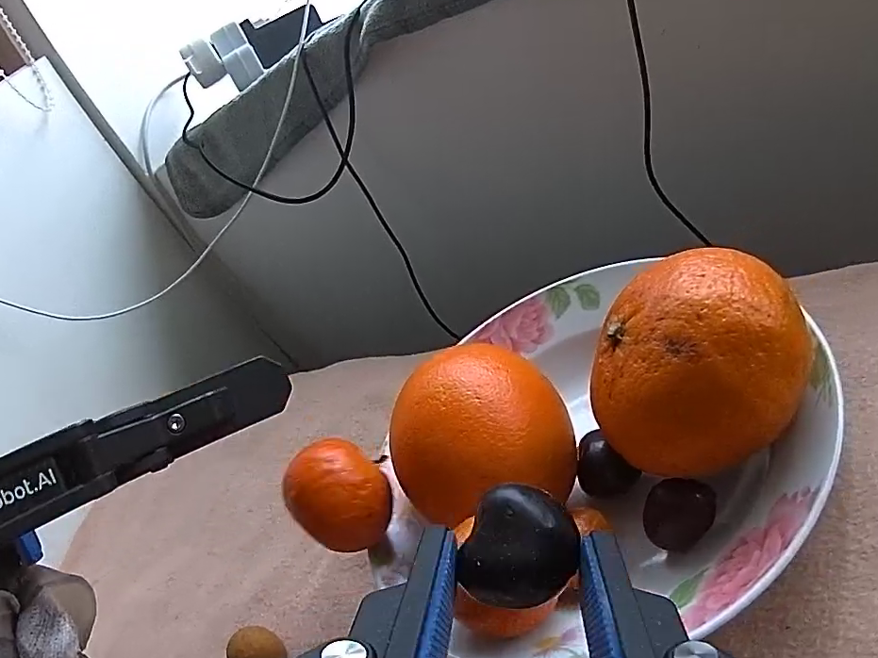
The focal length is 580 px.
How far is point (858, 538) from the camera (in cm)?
15.2
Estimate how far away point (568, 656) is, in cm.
14.6
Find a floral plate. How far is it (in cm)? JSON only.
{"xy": [771, 499], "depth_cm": 15.5}
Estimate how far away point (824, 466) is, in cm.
14.2
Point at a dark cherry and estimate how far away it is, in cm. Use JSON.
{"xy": [520, 553], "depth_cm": 11.4}
